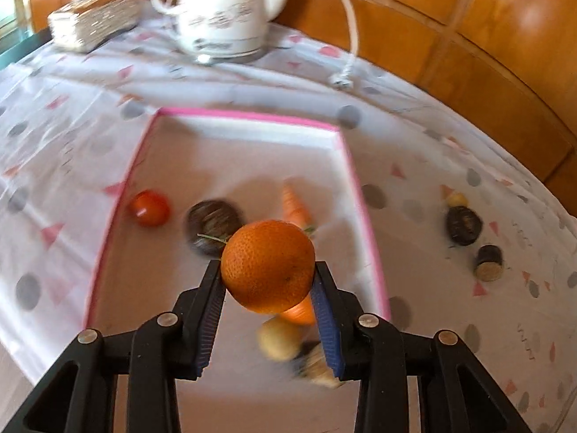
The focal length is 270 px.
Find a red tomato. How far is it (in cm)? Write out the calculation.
Position in the image: (150, 208)
Opposite edges: (141, 191), (159, 226)
Apparent span = sqrt((159 - 141)^2 + (226 - 191)^2) = 39 px
Real span: about 2.9 cm
Depth = focal length * real span / apparent span = 270 * 2.9 / 39 = 20.1 cm
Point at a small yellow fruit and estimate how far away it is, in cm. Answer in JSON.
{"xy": [457, 200], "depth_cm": 27.2}
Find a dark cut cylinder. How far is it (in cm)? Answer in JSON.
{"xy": [489, 262], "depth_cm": 21.3}
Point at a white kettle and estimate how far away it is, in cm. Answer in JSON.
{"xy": [224, 12], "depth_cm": 31.8}
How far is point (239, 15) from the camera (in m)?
0.327
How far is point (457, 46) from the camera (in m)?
0.330
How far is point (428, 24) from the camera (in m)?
0.333
